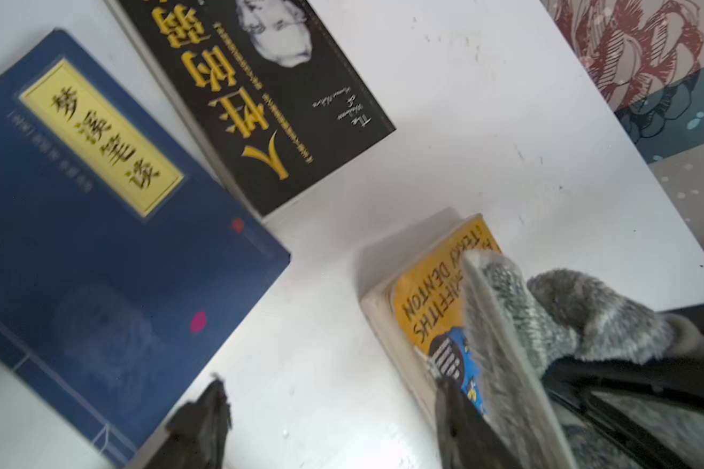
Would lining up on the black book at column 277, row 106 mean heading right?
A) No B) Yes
A

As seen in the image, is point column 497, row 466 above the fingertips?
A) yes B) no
B

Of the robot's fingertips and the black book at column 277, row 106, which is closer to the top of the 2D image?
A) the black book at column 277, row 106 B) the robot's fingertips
A

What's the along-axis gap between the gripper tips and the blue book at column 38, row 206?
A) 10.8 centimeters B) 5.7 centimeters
A

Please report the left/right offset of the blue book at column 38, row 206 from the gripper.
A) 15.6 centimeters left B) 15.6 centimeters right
A

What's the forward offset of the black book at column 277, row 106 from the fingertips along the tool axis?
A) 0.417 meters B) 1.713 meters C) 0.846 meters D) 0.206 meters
D

